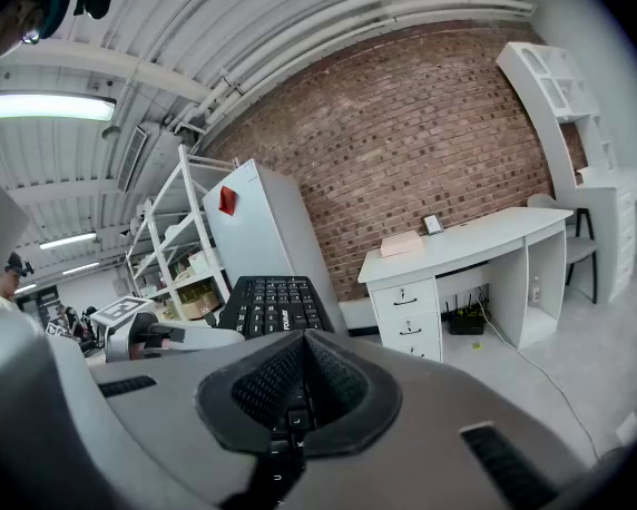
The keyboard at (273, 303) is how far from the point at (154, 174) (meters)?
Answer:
2.62 meters
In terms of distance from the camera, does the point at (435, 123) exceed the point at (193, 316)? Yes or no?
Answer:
no
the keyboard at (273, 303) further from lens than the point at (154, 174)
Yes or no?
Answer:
no
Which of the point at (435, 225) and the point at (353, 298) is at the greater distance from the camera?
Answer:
the point at (353, 298)
